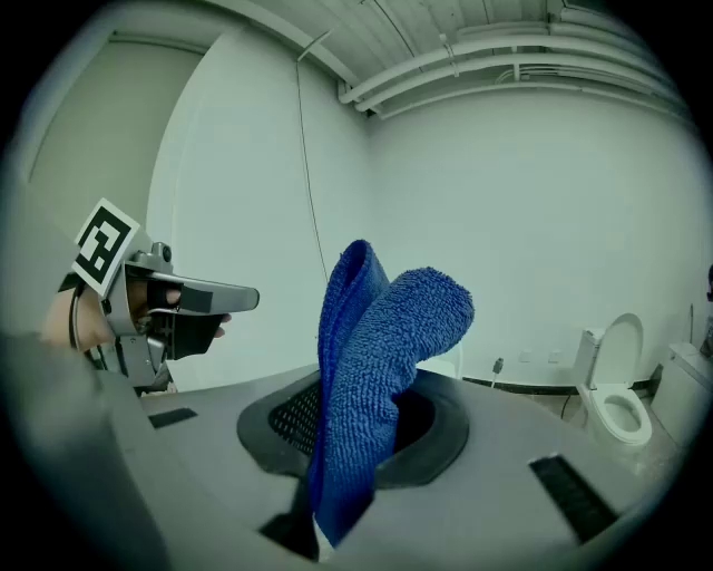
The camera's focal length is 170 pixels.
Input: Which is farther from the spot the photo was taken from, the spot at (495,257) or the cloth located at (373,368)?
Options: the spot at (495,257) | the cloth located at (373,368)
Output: the spot at (495,257)
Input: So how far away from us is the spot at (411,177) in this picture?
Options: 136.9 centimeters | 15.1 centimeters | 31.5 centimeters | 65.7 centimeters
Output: 136.9 centimeters
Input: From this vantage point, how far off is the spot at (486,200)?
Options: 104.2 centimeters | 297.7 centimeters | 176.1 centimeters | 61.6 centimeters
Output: 104.2 centimeters
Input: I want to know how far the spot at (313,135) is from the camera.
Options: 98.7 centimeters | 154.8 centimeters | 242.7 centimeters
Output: 98.7 centimeters
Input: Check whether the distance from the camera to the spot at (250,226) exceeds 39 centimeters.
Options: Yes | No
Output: Yes
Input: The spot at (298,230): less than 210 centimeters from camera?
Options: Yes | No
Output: Yes
